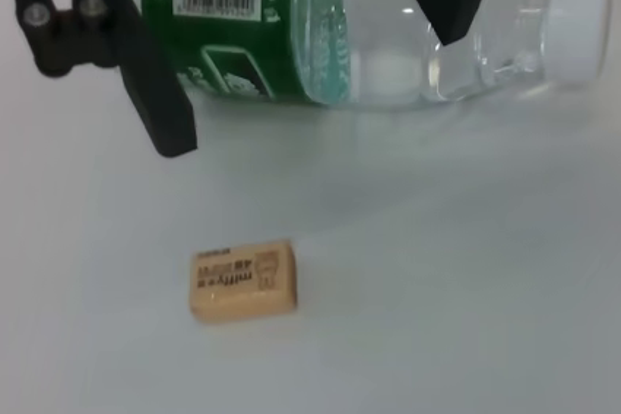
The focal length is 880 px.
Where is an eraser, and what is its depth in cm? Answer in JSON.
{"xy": [244, 281], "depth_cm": 27.6}
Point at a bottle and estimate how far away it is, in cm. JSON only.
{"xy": [355, 15], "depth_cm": 28.7}
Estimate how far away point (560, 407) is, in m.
0.250
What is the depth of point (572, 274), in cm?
27.2
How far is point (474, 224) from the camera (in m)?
0.288
